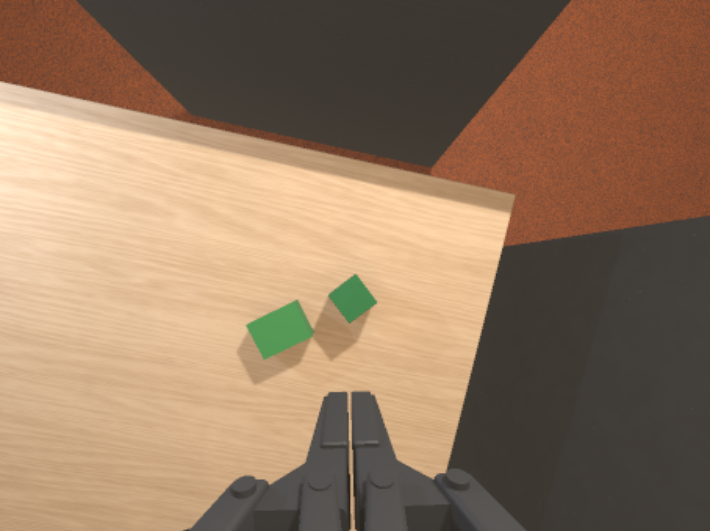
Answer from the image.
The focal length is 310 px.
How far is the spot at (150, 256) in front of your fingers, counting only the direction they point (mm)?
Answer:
I'd say 339 millimeters.
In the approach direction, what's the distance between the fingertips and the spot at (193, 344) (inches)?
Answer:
13.2 inches in the pointing direction.
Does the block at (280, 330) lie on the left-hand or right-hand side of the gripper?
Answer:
I'd say left.
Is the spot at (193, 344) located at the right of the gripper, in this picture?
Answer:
No.
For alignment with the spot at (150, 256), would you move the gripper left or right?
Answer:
left
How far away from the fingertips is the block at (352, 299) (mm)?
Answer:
291 millimeters.
